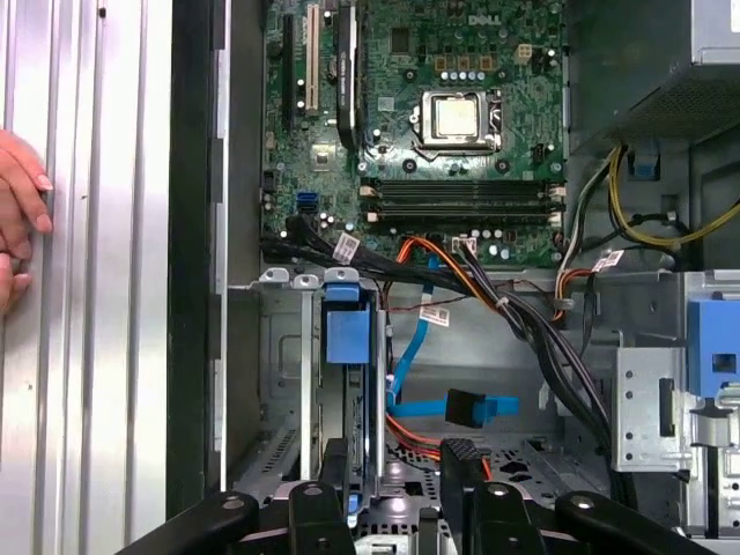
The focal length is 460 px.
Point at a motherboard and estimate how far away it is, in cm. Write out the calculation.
Location: (414, 110)
Opposite edges: (265, 131), (564, 133)
Size in pixels = √((564 - 265)² + (133 - 131)²) = 299 px
Actual size ≈ 24.4 cm
Depth = focal length × actual size / size in pixels = 460 × 24.4 / 299 = 37.5 cm
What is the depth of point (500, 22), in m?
0.37
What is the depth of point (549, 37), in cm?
37.3
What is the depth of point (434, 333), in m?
0.39
